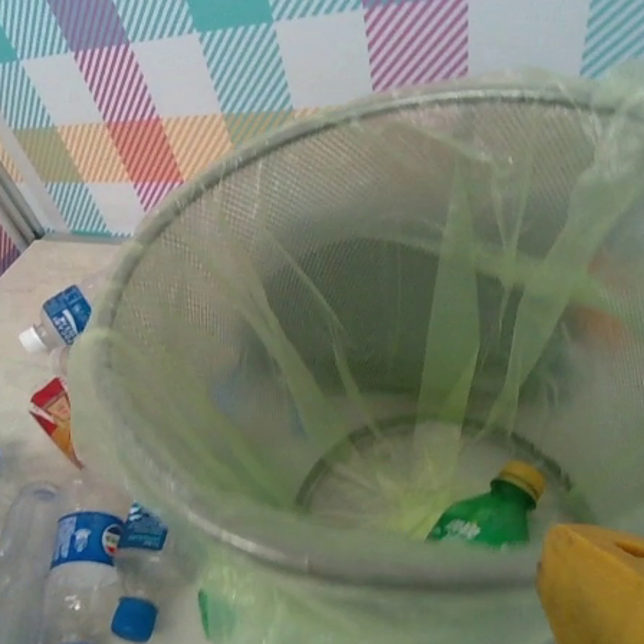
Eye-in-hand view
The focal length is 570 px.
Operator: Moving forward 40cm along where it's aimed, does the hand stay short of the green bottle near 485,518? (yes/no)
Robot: no
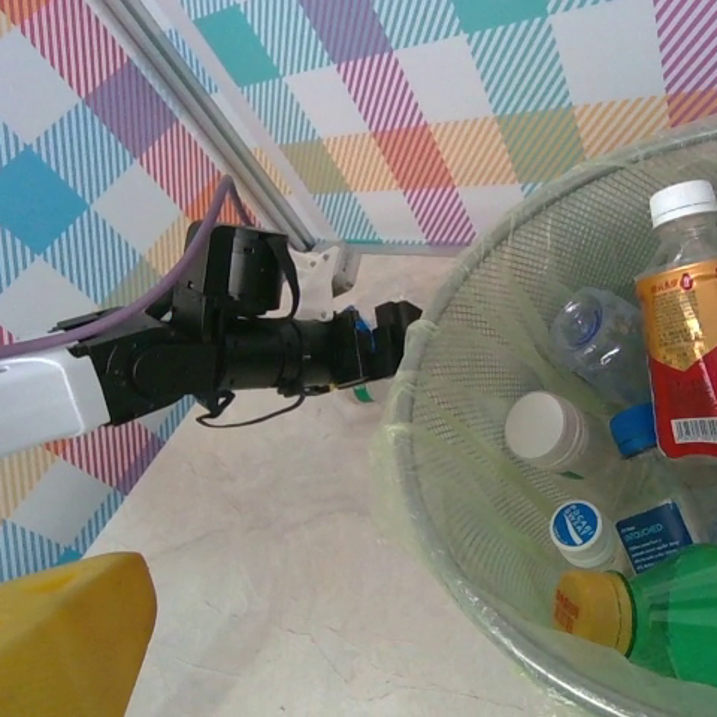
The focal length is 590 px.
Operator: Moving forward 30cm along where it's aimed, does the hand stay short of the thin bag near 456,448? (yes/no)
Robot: no
